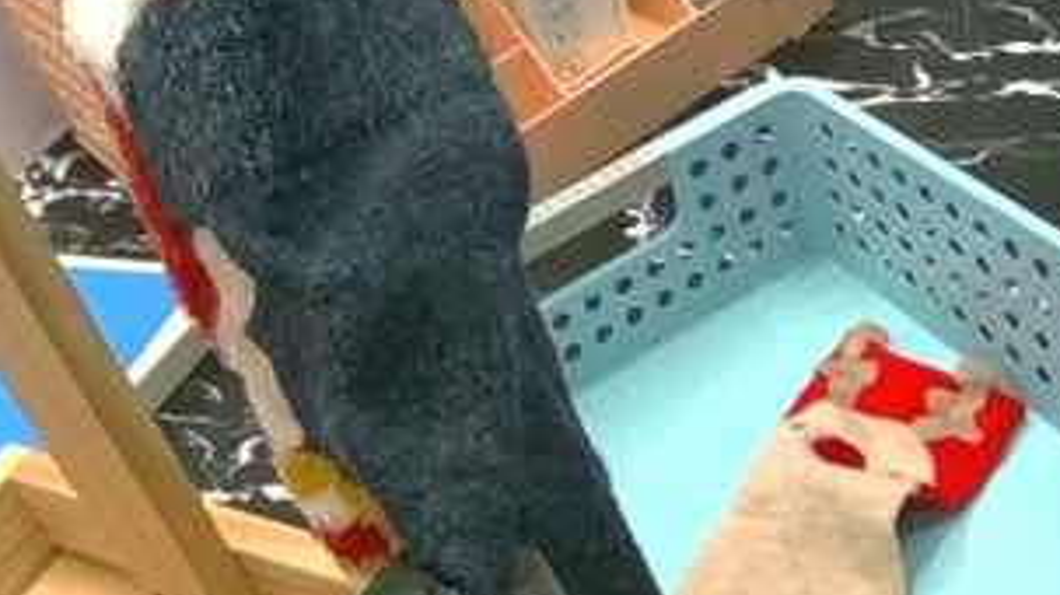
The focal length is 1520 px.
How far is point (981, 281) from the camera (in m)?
0.534
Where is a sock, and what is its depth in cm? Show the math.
Pixel: (323, 152)
Opposite edges: (249, 400), (526, 284)
Size in pixels = sqrt((526 - 249)^2 + (400 - 284)^2) = 300 px
Real size: about 2.6 cm
Distance = focal length * real size / size in pixels = 1520 * 2.6 / 300 = 13.2 cm
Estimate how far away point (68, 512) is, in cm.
60.5
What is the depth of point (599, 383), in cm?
61.8
